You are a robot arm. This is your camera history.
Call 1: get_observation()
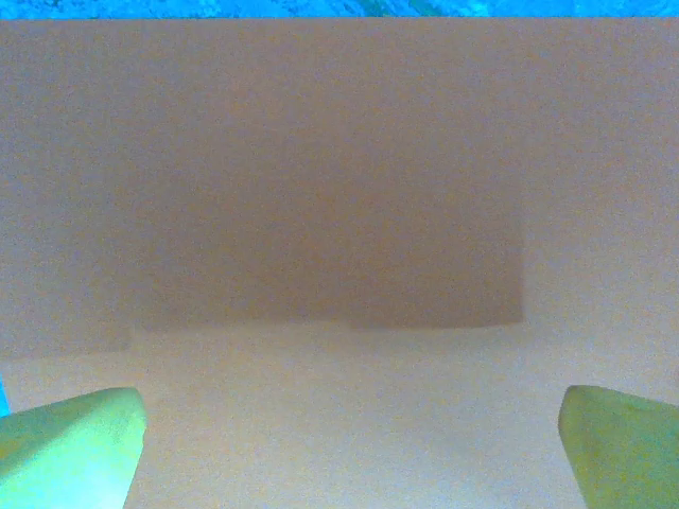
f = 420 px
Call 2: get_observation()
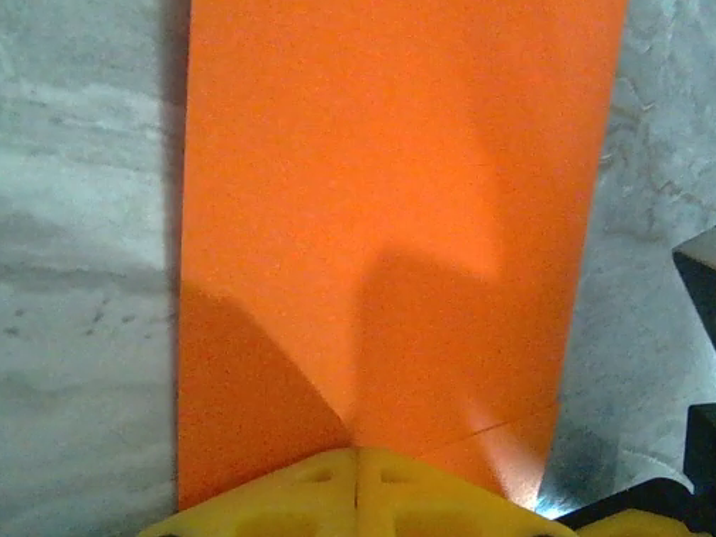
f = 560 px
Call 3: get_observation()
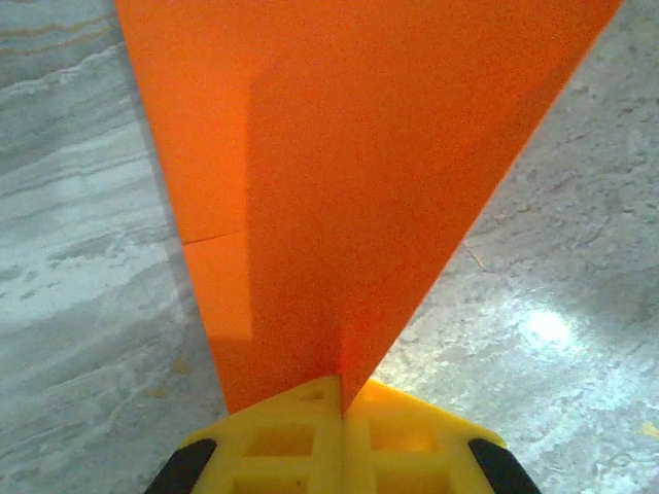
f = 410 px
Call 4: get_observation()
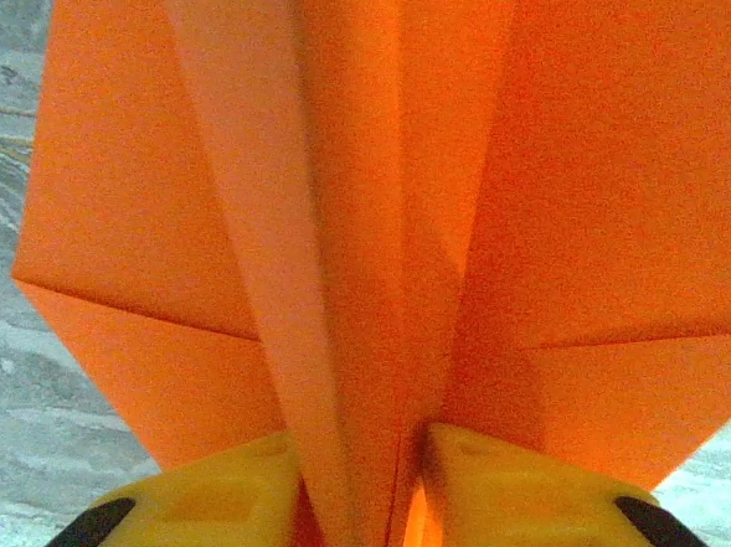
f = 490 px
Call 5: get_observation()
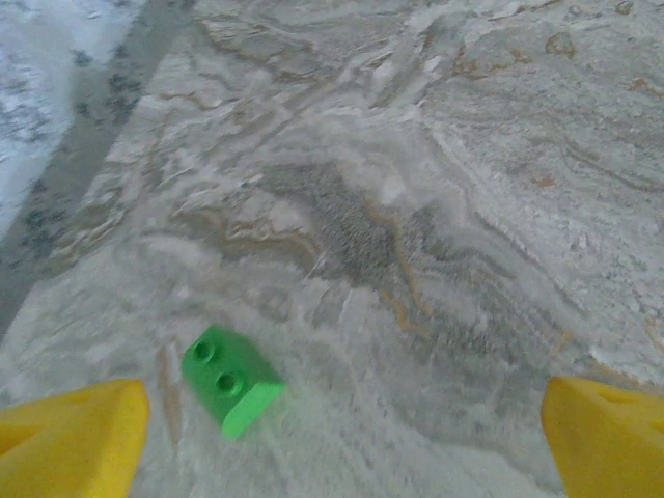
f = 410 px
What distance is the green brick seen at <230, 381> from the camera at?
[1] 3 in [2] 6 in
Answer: [2]
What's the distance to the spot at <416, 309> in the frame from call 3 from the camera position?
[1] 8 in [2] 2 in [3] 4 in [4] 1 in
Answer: [3]
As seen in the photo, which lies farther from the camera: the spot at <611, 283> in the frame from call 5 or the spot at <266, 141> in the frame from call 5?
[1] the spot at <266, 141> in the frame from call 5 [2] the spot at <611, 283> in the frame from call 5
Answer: [1]
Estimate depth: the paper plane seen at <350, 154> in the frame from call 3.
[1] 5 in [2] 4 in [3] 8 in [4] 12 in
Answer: [2]
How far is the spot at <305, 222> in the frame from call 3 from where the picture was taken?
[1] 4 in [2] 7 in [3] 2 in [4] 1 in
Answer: [1]
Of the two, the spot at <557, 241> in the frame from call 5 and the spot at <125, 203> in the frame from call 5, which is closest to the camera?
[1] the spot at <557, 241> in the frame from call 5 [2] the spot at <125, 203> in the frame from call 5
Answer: [1]
